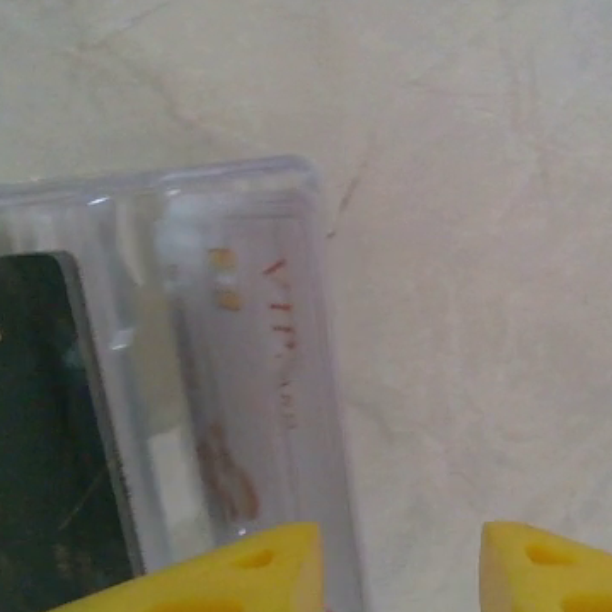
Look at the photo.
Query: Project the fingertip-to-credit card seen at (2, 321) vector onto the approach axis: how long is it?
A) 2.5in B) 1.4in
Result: B
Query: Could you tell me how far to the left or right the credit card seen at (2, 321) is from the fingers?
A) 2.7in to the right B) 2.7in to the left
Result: B
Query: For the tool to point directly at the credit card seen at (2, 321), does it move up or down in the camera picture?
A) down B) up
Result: B
